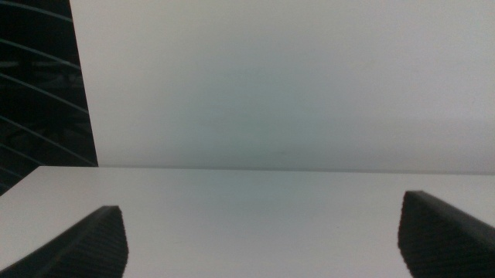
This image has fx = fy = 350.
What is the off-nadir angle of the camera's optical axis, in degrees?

approximately 68°

